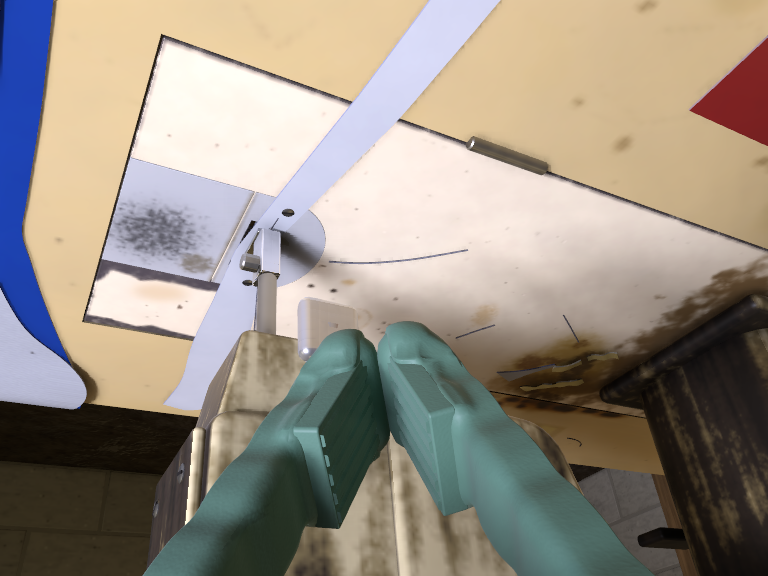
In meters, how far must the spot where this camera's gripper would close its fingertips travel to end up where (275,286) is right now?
0.104

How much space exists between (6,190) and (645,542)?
41.4cm

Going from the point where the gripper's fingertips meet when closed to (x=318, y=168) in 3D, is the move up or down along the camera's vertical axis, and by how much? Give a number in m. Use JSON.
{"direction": "up", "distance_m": 0.070}

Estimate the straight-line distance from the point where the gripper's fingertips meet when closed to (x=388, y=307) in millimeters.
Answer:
168

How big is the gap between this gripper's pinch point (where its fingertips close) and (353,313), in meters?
0.044

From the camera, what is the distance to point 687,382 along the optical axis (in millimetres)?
392

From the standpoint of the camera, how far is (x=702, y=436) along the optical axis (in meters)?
0.376

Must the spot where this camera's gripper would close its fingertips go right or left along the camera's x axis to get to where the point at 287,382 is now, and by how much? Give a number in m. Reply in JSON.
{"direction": "left", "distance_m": 0.033}

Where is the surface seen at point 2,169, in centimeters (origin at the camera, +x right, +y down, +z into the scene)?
(-14.0, -4.3, 24.5)

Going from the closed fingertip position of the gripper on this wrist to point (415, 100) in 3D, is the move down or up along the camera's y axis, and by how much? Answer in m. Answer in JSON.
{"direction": "up", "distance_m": 0.090}

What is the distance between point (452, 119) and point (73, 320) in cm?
21.2

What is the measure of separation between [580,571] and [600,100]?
0.191 m

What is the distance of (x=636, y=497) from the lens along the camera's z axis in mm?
2725

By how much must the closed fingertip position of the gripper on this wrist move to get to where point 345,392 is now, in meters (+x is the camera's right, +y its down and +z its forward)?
(-0.009, -0.001, -0.027)

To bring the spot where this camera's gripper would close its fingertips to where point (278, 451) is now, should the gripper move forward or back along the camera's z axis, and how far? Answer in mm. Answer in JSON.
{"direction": "back", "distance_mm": 43}

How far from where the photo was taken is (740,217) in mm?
305

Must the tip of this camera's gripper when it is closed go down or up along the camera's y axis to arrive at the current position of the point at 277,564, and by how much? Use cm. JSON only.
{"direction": "down", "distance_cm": 2.7}

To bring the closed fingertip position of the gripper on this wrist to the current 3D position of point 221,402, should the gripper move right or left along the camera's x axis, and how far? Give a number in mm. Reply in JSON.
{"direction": "left", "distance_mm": 52}

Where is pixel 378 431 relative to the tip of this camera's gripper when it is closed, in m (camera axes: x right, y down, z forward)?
(-0.001, 0.012, -0.009)

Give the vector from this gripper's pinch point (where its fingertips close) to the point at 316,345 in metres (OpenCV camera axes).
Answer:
(-0.020, -0.007, 0.026)
